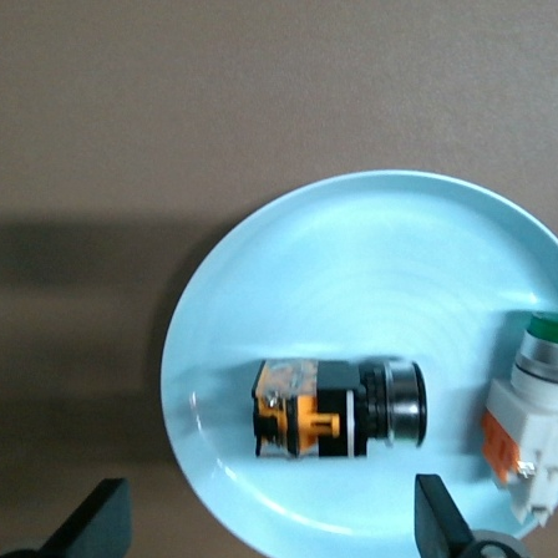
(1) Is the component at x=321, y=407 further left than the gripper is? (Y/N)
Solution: N
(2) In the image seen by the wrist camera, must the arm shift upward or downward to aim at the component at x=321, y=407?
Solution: up
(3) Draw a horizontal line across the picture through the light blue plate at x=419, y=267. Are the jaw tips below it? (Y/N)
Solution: Y
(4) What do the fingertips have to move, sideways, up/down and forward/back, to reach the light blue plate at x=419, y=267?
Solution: 5.8 centimetres right, 7.4 centimetres up, 4.4 centimetres forward
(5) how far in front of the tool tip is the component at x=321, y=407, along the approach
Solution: 1.9 centimetres
